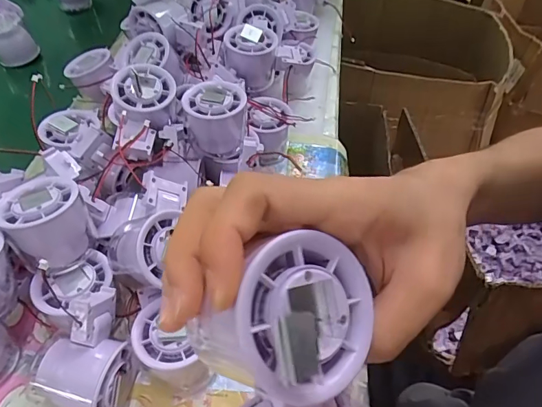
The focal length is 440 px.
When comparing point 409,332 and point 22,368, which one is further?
point 22,368

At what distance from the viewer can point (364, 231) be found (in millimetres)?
169

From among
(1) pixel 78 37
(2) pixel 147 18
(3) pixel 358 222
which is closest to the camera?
(3) pixel 358 222

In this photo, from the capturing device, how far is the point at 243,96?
41.1 centimetres

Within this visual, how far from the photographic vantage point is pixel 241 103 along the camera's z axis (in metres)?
0.406

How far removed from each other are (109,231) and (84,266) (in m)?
0.035

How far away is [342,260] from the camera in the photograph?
169 millimetres

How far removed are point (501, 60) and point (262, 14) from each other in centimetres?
86.7

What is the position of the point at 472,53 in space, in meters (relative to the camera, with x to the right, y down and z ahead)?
(0.517, -0.384, 1.130)

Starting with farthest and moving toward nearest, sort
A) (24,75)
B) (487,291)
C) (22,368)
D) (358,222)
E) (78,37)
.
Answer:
(78,37)
(24,75)
(487,291)
(22,368)
(358,222)

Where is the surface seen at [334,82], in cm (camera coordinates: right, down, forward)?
(9.0, -17.1, 62.1)

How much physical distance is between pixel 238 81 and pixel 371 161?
1.767 ft

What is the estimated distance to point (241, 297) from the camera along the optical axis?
14.5 centimetres

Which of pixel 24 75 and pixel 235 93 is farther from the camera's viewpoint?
pixel 24 75

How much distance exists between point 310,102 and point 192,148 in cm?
20.6

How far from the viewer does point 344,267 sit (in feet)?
0.559

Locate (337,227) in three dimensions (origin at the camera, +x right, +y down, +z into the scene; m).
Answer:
(0.025, 0.009, 0.166)

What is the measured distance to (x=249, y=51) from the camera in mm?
477

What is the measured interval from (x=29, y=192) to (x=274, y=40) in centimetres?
30.2

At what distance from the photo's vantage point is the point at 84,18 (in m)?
0.793

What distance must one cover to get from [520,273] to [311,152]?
26.27 inches

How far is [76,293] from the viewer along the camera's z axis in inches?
12.93

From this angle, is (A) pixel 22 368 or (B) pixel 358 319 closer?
(B) pixel 358 319
